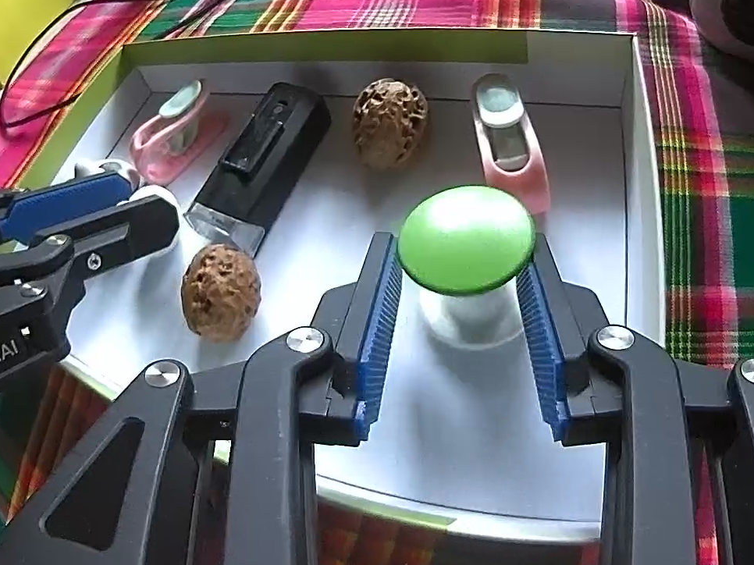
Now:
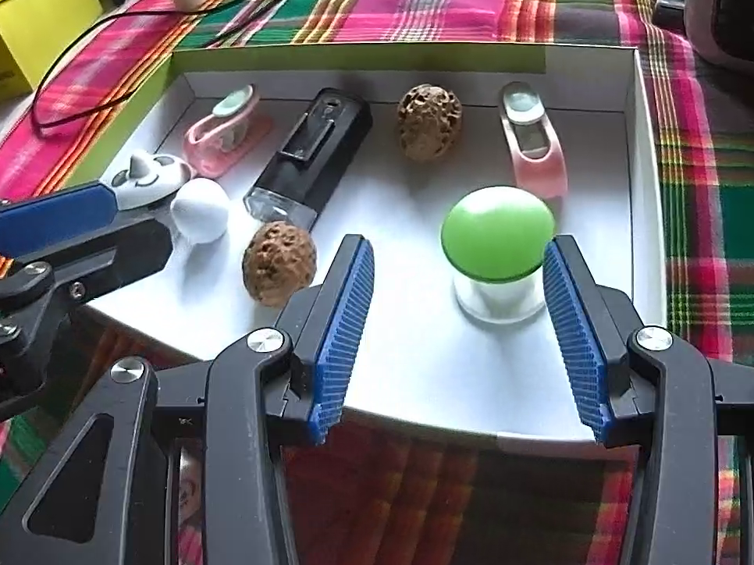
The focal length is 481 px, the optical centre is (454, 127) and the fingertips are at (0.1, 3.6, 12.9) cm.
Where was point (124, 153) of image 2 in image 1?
[72, 159]
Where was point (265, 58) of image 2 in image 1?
[219, 49]
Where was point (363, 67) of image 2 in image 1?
[321, 57]
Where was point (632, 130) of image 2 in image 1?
[629, 130]
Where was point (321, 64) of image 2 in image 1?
[277, 55]
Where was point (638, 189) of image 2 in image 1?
[634, 201]
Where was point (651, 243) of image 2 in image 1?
[648, 269]
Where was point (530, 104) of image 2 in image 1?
[508, 102]
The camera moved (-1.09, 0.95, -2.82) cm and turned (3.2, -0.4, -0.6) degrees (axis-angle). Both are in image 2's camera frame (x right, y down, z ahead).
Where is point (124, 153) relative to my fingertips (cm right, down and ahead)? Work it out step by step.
In image 1: (72, 159)
Lens distortion: too large to triangulate
Estimated depth ≈ 20.2 cm
Right of the camera ≈ -16.7 cm
Down from the camera ≈ 1.3 cm
Offset = (right, down, depth) − fingertips = (-16.7, 1.3, 20.2) − (0.1, 3.6, 12.9) = (-16.8, -2.3, 7.3) cm
Between the fingers? no
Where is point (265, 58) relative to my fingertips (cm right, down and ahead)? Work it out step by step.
In image 1: (219, 49)
Lens distortion: too large to triangulate
Estimated depth ≈ 22.3 cm
Right of the camera ≈ -9.3 cm
Down from the camera ≈ -3.4 cm
Offset = (right, down, depth) − fingertips = (-9.3, -3.4, 22.3) − (0.1, 3.6, 12.9) = (-9.4, -7.0, 9.4) cm
Between the fingers? no
